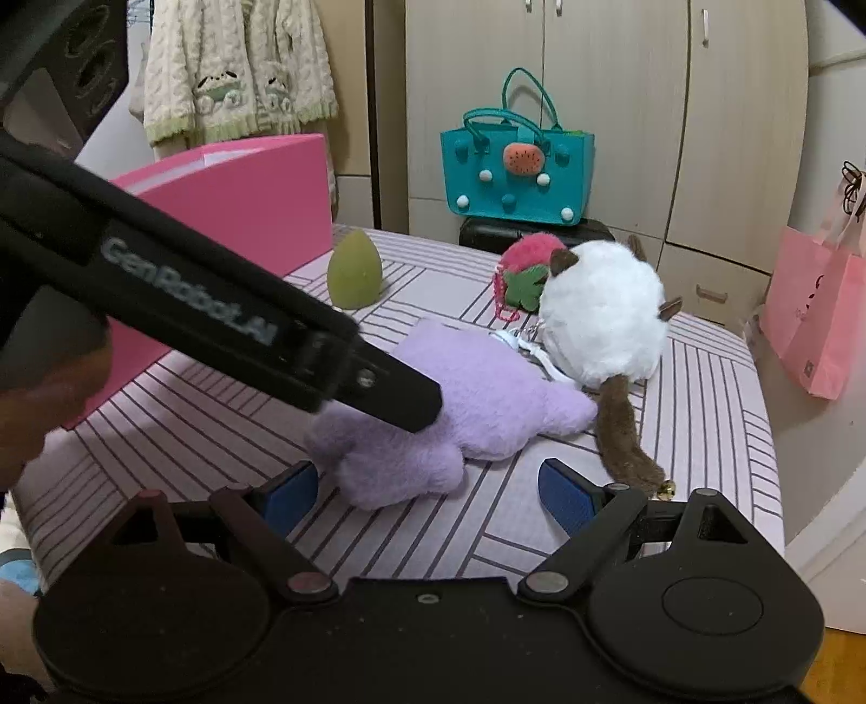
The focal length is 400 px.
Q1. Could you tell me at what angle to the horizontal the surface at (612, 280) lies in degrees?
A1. roughly 34°

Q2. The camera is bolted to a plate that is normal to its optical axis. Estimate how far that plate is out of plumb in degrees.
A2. roughly 36°

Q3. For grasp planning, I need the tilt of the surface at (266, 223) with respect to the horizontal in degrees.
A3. roughly 89°

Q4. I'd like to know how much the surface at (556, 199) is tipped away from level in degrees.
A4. roughly 90°

